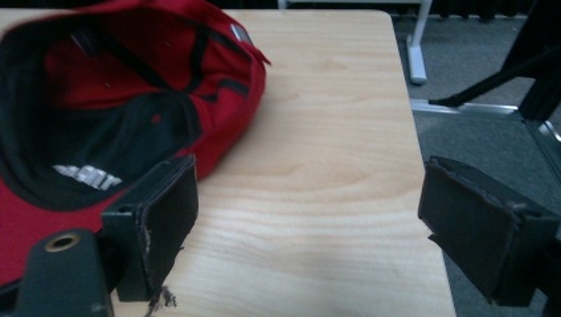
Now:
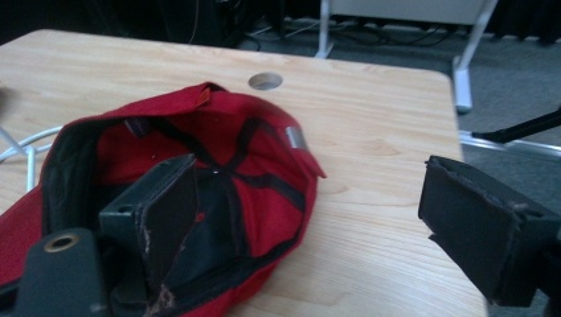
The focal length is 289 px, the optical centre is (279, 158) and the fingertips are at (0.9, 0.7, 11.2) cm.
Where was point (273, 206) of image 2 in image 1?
[225, 102]
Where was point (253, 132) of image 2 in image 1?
[204, 50]
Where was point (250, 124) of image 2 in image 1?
[200, 41]
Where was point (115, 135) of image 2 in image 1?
[63, 54]
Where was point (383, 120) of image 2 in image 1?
[329, 47]
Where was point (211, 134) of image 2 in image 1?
[163, 60]
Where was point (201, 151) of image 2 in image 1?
[156, 79]
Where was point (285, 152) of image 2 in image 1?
[233, 54]
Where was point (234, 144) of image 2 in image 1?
[188, 69]
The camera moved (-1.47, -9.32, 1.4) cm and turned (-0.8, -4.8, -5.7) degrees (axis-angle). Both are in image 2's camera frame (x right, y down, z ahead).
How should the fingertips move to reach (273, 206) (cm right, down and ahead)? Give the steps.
In image 1: (225, 102)
Lens distortion: small
Corrected for the turn = (225, 102) rotated by (0.8, 4.8, 5.7) degrees = (256, 95)
Disparity in y = 95 - 206 = -111 px
Pixels from centre = 95 - 158 = -63 px
Depth = (focal length * move down - pixels from centre * move ahead) / disparity = (289 * (-9.32) - (-63) * 1.4) / (-111) = (-2693.48 - (-88.2)) / (-111) = -2605.28 / (-111) = 23.5 cm
Right of the camera ~ -0.6 cm
Down from the camera ~ 4.0 cm
Offset = (right, down, depth) - fingertips = (-0.6, 4.0, 23.5) - (0.9, 0.7, 11.2) = (-1.5, 3.3, 12.3) cm
Would the fingertips close on that exact spot? no
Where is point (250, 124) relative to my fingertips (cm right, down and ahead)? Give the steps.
In image 1: (200, 41)
Lens distortion: small
Corrected for the turn = (200, 41) rotated by (0.8, 4.8, 5.7) degrees = (237, 32)
Disparity in y = 32 - 124 = -92 px
Pixels from centre = 32 - 158 = -126 px
Depth = (focal length * move down - pixels from centre * move ahead) / disparity = (289 * (-9.32) - (-126) * 1.4) / (-92) = (-2693.48 - (-176.4)) / (-92) = -2517.08 / (-92) = 27.4 cm
Right of the camera = (x - centre x) * depth / focal length = (250 - 279) * 27.4 / 289 = -2.7 cm
Down from the camera = (y - centre y) * depth / focal length = (124 - 158) * 27.4 / 289 = -3.2 cm
Offset = (right, down, depth) - fingertips = (-2.7, -3.2, 27.4) - (0.9, 0.7, 11.2) = (-3.6, -3.9, 16.2) cm
Would the fingertips close on that exact spot? no
